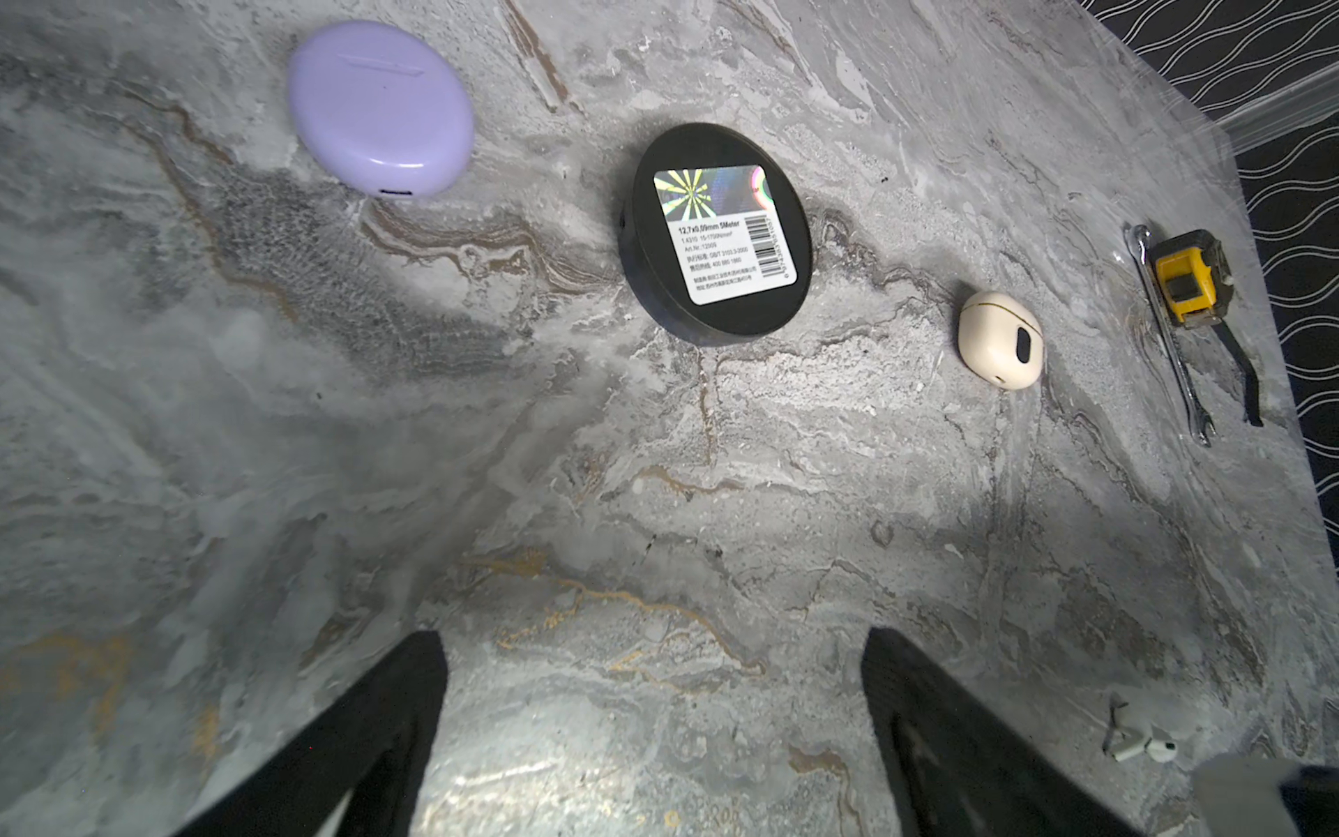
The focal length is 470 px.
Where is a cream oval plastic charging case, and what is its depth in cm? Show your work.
Location: (1001, 350)
Edges: (958, 340), (1042, 340)
Size in the image = 1042 - 958 = 84 px
Actual size ≈ 4.8 cm
Depth = focal length · actual size / size in the image = 470 · 4.8 / 84 = 26.9 cm
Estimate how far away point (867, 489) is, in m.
0.22
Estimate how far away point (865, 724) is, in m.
0.20
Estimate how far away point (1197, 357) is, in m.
0.42
